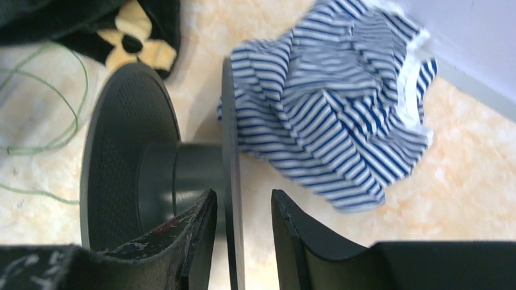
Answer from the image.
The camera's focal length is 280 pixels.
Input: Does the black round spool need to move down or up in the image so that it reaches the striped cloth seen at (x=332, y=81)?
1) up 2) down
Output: 1
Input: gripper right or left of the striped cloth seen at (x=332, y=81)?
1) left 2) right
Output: 1
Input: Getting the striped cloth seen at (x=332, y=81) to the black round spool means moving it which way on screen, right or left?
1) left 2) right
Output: 1
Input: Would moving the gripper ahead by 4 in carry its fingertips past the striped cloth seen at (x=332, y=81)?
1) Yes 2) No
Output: 2
